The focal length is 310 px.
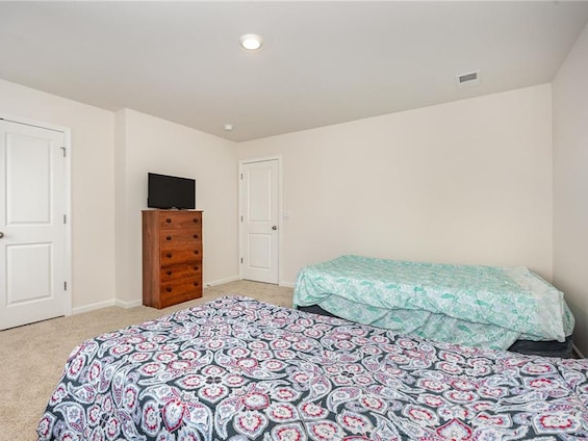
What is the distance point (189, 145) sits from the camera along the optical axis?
4470 millimetres

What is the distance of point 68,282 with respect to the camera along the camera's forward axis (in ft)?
11.0

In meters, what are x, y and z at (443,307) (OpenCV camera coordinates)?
(1.19, 0.70, 2.50)

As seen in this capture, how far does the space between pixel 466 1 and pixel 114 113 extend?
12.6 feet

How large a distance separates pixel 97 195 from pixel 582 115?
4.79 meters

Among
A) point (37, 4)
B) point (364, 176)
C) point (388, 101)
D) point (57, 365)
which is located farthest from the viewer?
point (364, 176)

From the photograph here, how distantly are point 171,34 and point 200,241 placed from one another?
105 inches

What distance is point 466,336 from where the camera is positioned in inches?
96.5

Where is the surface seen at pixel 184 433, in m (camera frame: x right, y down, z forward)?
(-0.32, 0.62, 0.88)

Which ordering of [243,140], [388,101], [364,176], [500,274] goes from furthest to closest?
[243,140]
[364,176]
[388,101]
[500,274]

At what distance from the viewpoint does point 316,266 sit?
3.31 metres

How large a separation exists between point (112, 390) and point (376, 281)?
2225 millimetres

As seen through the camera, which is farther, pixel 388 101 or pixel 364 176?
pixel 364 176

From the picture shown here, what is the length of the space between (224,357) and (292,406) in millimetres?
405

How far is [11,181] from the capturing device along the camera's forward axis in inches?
116

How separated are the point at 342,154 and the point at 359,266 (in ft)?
5.73

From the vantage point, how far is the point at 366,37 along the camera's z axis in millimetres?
2318

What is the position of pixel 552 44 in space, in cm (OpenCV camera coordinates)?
(201, -138, 248)

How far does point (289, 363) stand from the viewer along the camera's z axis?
1185 mm

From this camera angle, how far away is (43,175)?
3169 millimetres

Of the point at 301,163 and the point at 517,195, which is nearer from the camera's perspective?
the point at 517,195

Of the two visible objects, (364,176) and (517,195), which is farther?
(364,176)

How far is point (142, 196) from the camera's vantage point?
12.7ft
